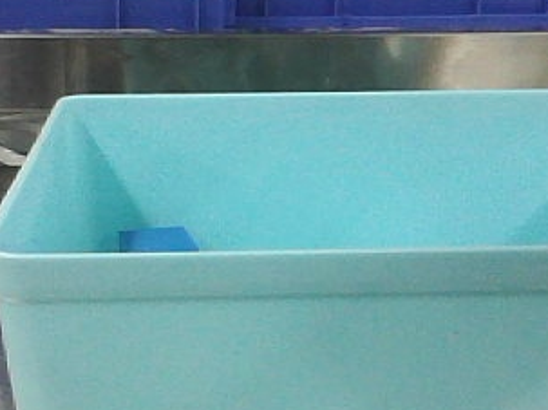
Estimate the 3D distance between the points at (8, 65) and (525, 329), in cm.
52.0
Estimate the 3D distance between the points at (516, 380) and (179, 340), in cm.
10.5
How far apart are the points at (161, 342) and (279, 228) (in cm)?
24.0
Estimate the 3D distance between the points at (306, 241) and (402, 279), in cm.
24.1
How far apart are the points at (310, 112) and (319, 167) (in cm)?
2.9
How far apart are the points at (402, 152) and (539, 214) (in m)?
0.087
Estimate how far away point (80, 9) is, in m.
0.752
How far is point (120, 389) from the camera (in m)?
0.270
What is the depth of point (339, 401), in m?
0.274
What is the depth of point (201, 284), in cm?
25.3
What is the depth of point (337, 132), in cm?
47.1
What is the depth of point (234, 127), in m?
0.471
